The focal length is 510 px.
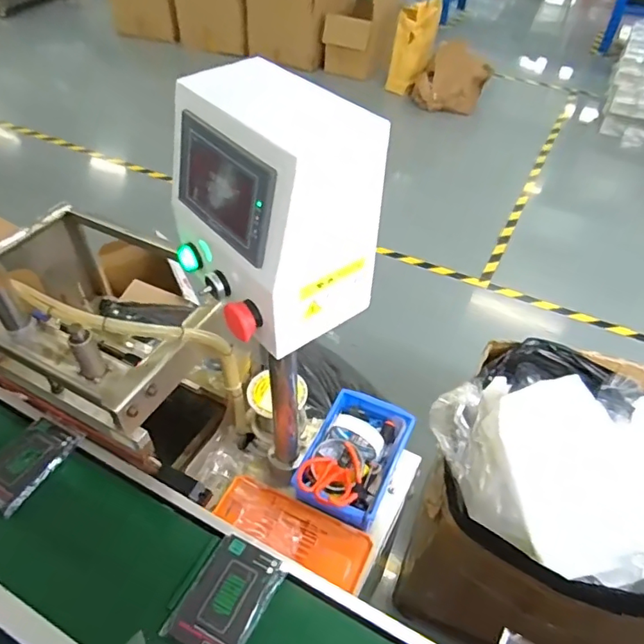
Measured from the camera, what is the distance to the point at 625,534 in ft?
2.963

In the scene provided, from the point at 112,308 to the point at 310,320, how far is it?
58.8 cm

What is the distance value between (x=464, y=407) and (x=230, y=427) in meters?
0.458

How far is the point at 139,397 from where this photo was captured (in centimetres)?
61.0

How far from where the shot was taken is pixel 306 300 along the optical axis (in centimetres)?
47.0

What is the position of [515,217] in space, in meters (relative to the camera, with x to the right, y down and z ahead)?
(0.892, -0.483, 2.421)

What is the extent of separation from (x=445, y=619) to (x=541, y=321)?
4.071ft

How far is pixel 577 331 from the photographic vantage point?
80.18 inches

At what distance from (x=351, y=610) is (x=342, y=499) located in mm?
145

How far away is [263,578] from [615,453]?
2.493 ft

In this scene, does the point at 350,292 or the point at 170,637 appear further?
the point at 170,637

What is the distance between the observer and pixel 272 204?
40.0 centimetres

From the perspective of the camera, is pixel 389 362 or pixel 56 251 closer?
pixel 56 251

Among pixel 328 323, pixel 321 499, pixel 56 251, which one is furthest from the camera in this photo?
pixel 56 251

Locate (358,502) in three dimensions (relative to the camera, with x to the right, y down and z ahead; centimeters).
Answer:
(5.5, 27.4, 77.5)

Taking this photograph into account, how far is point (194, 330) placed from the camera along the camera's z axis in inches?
25.89

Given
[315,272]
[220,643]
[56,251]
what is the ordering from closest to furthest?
[315,272] → [220,643] → [56,251]

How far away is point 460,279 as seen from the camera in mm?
2177

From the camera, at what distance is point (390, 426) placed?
2.791 ft

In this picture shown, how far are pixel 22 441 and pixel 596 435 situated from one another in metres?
1.028

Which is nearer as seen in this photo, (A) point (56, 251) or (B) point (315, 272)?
(B) point (315, 272)

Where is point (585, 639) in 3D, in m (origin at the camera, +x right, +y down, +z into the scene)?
(0.490, 0.592, 0.954)

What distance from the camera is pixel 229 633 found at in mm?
581
